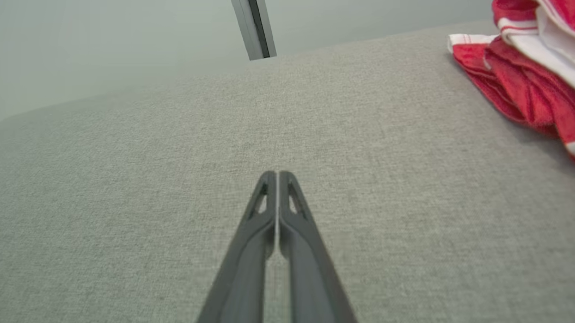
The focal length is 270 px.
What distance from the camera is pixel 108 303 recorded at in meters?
0.139

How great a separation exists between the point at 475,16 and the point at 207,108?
62.8 cm

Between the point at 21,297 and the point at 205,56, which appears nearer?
the point at 21,297

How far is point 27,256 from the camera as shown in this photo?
0.575 feet

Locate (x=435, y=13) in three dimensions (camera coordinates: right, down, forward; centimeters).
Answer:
(32.1, -32.0, 57.9)

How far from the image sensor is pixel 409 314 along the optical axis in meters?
0.112

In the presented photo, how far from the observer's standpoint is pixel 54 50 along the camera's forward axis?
0.658 metres

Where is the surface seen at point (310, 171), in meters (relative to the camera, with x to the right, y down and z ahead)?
(0.015, 0.006, 0.178)

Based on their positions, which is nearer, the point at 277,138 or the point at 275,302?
the point at 275,302

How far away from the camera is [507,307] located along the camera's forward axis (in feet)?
0.352

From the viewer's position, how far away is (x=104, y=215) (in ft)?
0.617

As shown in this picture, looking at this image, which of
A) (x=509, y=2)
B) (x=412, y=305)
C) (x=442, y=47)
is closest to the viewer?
(x=412, y=305)

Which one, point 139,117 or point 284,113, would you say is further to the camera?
point 139,117

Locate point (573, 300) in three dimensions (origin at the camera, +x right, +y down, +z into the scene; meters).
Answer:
(0.117, 0.057, 0.104)

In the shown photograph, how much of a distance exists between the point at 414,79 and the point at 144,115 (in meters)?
0.281

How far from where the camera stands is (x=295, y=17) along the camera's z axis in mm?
603

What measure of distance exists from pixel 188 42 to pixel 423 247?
0.680 meters

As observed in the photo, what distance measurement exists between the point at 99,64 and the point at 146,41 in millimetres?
158

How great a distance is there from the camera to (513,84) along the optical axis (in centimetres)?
17.4

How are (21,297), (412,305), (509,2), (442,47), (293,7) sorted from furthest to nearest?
(293,7), (442,47), (509,2), (21,297), (412,305)

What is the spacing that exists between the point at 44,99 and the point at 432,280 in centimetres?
104.2

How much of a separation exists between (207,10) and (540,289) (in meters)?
0.686

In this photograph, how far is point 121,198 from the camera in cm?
19.7
